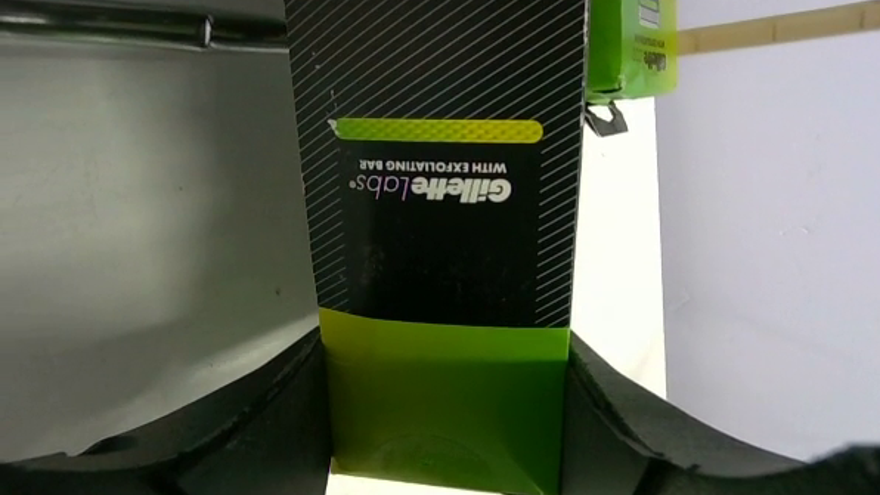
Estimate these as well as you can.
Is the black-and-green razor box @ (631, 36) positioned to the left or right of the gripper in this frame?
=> Right.
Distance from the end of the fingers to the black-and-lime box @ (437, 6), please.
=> About 3.1 in.
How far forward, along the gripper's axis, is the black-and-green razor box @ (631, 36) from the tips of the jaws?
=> About 4.9 in.
